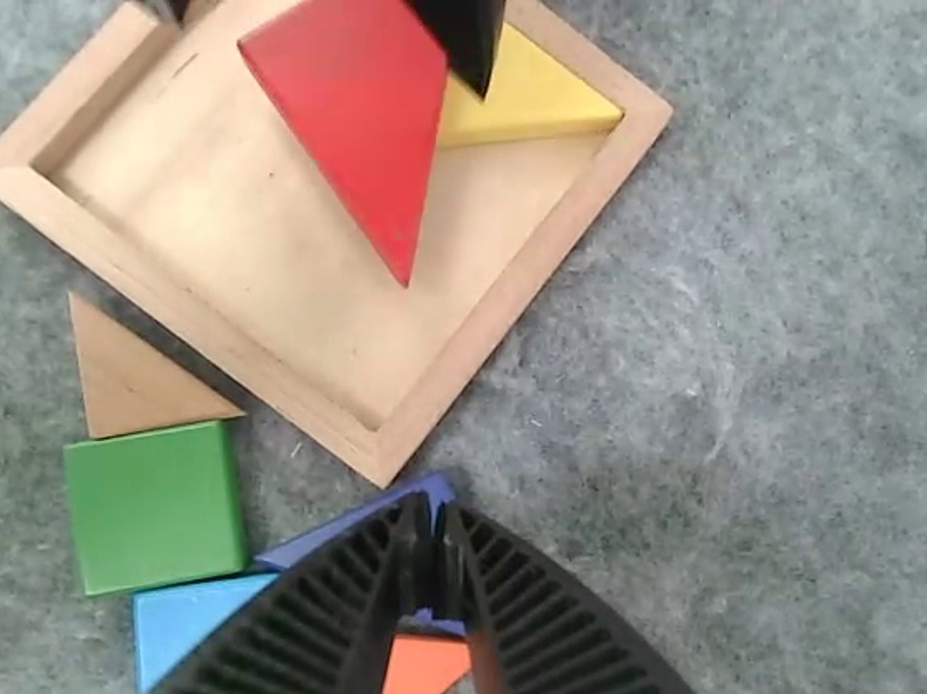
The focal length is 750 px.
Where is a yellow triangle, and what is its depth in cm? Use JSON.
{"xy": [536, 100], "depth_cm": 20.0}
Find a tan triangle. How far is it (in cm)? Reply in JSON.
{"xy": [137, 391], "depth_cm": 18.5}
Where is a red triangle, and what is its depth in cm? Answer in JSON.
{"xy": [351, 70], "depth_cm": 17.5}
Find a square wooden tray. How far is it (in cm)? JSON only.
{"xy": [152, 158], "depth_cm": 19.8}
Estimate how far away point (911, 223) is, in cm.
21.2
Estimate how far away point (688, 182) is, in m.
0.209
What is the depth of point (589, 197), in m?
0.201
